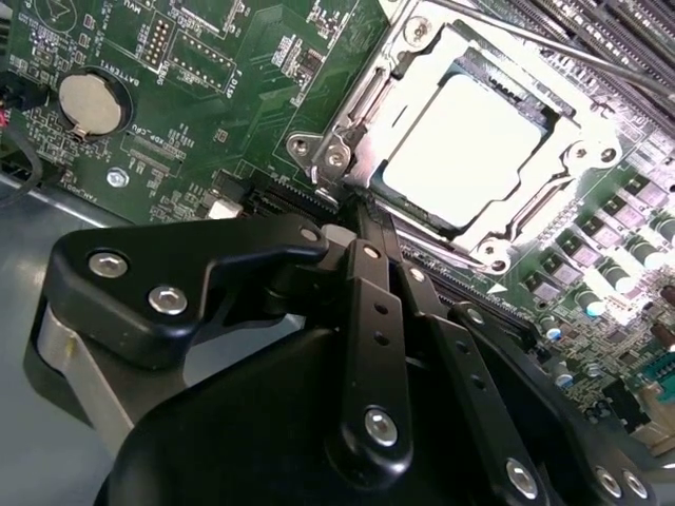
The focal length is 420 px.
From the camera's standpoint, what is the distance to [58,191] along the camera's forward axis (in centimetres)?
15.8

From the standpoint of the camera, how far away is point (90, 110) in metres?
0.138

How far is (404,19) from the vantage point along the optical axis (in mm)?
124

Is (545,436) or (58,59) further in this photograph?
(58,59)

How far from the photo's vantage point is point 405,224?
0.161 meters

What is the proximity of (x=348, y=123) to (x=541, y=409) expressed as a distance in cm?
10.0

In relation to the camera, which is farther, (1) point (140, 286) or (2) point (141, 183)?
(2) point (141, 183)

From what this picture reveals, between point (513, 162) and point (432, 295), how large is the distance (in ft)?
0.194

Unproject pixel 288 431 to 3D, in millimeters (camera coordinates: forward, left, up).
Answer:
(65, 7, -29)

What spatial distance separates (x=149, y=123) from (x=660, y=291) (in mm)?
219

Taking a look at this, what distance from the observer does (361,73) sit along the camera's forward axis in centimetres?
13.4

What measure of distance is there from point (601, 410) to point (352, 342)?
0.663 feet

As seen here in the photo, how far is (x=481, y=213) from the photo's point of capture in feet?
0.505

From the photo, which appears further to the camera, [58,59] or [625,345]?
[625,345]

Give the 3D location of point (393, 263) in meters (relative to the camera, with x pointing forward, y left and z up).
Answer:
(0.127, -0.018, -0.004)

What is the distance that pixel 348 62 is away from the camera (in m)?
0.134

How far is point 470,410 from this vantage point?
0.076 meters
